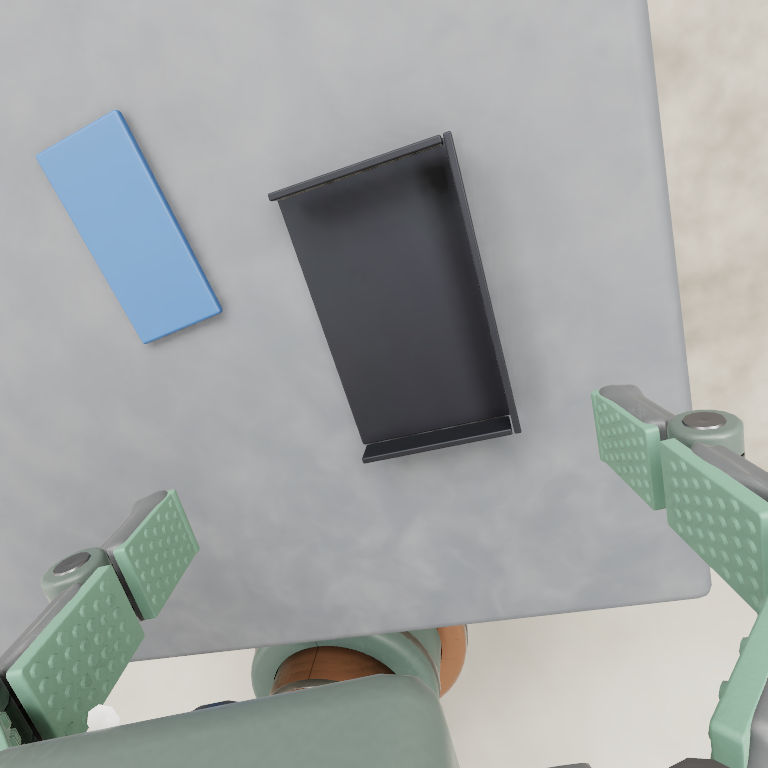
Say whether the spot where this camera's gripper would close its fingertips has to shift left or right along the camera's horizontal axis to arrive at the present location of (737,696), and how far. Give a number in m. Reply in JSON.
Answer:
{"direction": "right", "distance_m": 0.042}

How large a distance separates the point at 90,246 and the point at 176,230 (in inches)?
2.25

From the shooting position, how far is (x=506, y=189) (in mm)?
267

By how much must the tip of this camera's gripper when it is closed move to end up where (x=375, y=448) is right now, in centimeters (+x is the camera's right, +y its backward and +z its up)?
(-0.6, -14.5, -1.0)

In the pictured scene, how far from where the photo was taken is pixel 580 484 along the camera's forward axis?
1.065ft

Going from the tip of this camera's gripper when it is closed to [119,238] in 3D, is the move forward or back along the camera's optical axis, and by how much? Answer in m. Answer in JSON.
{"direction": "forward", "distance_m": 0.131}

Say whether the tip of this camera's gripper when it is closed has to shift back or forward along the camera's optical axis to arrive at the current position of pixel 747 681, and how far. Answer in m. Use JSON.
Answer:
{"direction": "back", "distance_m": 0.106}

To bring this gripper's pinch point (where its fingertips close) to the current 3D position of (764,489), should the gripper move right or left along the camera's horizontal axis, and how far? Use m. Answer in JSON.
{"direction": "right", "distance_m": 0.073}

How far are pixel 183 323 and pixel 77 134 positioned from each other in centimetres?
11.5

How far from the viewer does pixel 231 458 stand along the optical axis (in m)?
0.35

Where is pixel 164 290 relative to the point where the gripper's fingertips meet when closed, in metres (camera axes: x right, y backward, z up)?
(-0.133, -0.139, 0.086)

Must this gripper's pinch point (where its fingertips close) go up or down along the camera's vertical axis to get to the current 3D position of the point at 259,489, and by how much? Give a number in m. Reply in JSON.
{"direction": "down", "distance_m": 0.045}

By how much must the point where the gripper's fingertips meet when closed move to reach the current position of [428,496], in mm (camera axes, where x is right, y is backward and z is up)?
(29, -174, -46)

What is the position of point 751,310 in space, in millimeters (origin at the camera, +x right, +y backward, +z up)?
(731, -1018, 146)

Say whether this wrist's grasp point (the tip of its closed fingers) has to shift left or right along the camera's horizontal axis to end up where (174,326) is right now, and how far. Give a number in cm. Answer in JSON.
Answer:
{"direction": "left", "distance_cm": 13.0}

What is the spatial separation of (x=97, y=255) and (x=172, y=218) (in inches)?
2.18

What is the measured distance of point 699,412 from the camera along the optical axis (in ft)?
0.42

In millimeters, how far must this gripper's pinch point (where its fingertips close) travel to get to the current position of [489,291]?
155

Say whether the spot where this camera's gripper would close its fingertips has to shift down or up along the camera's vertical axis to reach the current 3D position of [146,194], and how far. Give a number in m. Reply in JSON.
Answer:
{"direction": "up", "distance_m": 0.137}

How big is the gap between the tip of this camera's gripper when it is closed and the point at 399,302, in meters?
0.15
